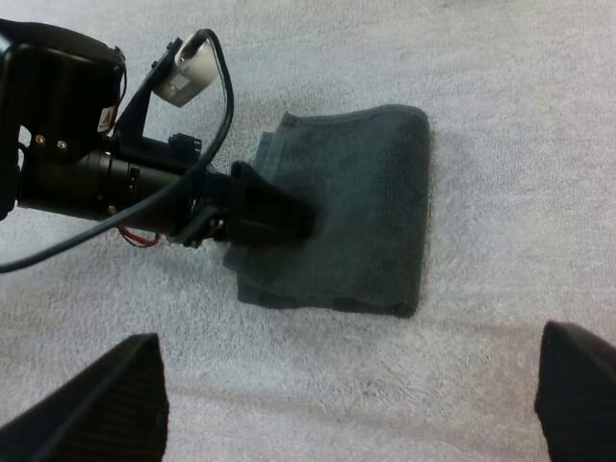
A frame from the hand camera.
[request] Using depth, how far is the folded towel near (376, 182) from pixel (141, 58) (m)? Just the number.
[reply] 0.295
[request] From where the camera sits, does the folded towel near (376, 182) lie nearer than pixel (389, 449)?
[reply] No
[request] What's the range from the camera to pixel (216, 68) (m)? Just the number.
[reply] 0.363
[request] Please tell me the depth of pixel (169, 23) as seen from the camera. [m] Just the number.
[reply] 0.593
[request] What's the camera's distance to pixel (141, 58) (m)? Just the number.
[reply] 0.591
